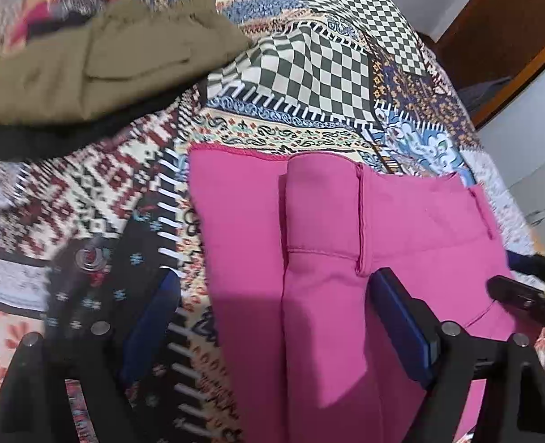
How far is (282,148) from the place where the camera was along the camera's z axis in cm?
19.2

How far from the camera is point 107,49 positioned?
8.75 inches

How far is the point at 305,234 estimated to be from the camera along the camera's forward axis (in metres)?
0.12

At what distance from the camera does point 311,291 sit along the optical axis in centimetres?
10.8

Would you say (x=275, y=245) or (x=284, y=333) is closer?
(x=284, y=333)

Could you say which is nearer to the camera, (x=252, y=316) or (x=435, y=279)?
(x=252, y=316)

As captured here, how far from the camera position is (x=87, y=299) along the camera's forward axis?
13.7cm

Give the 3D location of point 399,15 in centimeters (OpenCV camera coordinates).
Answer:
(25.0, -39.5, 38.0)

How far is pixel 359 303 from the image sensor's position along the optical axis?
0.354 feet

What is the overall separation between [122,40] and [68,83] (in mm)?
82

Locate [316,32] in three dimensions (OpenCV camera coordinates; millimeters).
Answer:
(46, -194, 233)

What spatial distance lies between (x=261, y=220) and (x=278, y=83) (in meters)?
0.13

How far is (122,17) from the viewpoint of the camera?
23.5 cm

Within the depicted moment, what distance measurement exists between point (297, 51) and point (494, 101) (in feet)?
4.51

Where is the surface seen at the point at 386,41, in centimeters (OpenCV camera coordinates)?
(19.8, -30.5, 36.9)

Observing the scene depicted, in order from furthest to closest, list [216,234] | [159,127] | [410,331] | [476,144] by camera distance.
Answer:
[476,144]
[159,127]
[216,234]
[410,331]

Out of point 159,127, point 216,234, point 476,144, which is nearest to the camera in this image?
point 216,234

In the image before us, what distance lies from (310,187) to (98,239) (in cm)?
14.2

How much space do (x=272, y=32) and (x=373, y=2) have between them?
1.086 feet

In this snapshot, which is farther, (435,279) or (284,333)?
(435,279)

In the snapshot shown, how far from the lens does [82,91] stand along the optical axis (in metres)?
0.20

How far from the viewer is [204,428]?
0.305ft

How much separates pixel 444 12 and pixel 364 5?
2040mm
